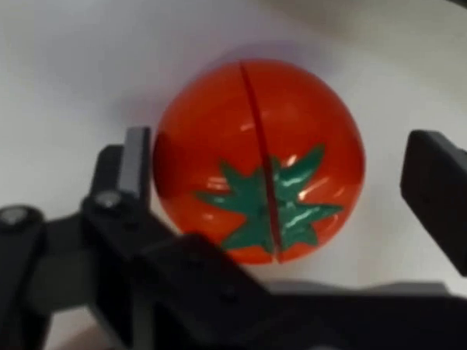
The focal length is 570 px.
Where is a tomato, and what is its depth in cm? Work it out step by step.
Location: (259, 150)
Edge pixels: (166, 108), (352, 209)
Apparent size = sqrt((352 - 166)^2 + (209 - 108)^2) = 212 px
Actual size ≈ 5.6 cm
Depth = focal length * actual size / apparent size = 570 * 5.6 / 212 = 15.1 cm
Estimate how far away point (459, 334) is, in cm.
8.8
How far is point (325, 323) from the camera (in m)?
0.079
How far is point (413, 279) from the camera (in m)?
0.230
